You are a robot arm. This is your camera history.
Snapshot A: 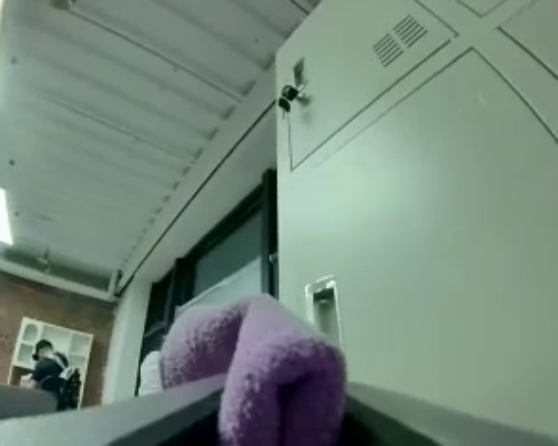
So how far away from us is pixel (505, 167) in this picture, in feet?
Its depth is about 0.6 ft.
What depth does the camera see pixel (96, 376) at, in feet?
Depth: 11.5 ft.
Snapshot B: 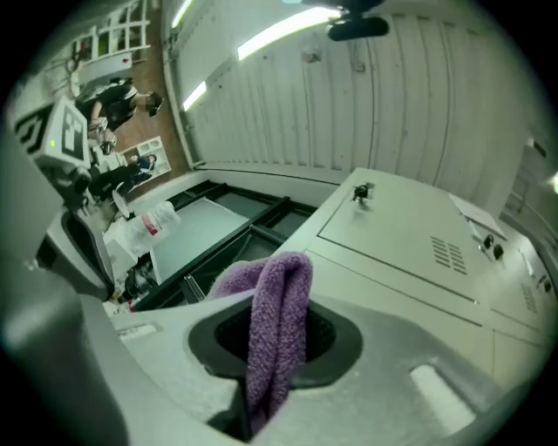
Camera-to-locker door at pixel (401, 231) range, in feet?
I'd say 0.6 ft.
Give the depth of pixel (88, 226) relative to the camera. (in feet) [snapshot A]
It's about 10.3 ft away.
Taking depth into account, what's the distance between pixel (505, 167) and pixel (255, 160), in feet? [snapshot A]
Approximately 6.3 ft.
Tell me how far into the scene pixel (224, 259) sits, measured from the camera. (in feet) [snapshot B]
Its depth is about 3.9 ft.
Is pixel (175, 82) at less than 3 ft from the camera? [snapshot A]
No.
